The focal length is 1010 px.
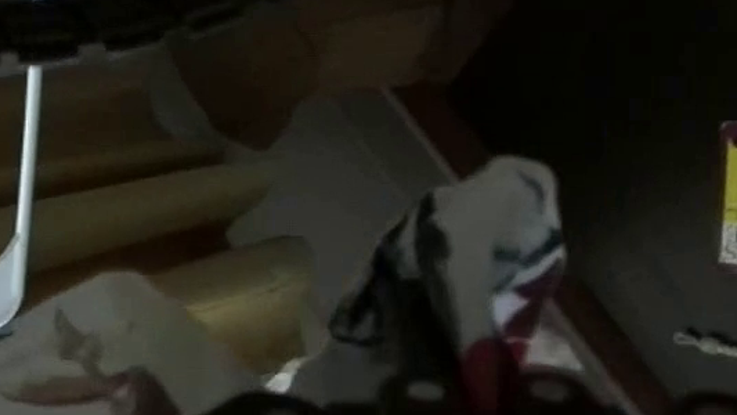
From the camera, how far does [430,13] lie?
146.0 cm

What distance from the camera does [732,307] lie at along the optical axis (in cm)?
130.5

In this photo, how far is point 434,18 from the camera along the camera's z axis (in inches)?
58.05

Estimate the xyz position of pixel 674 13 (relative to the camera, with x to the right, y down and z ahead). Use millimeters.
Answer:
(362, -232, 1291)

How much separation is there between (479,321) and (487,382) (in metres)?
0.012

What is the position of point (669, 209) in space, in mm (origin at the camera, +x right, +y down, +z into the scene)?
(374, 4, 1342)

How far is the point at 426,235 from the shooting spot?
15.9 centimetres

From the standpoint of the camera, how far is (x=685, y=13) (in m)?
1.282

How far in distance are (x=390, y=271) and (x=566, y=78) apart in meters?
1.288

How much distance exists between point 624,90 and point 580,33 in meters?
0.097

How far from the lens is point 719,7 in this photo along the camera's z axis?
1252mm

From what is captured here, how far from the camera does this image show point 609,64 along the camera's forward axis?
1.365m

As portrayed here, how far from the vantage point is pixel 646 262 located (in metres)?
1.377

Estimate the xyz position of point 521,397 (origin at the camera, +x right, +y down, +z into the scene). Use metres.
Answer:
(0.019, 0.024, 0.133)

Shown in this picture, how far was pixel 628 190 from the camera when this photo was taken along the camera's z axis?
1378 mm
